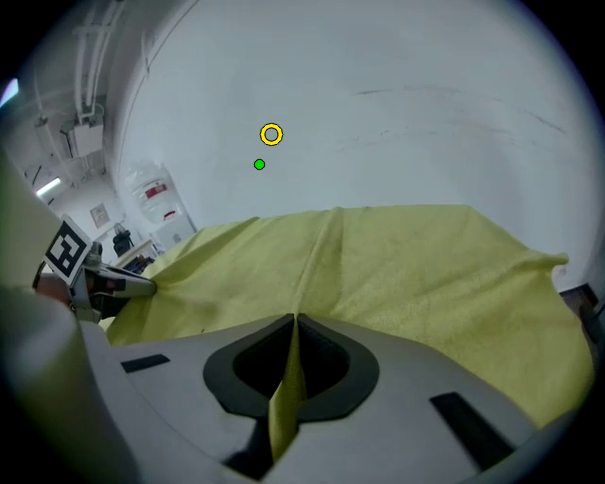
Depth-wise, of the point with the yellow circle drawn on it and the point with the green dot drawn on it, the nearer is the point with the yellow circle drawn on it.
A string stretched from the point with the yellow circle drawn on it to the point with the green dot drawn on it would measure 12.3 cm.
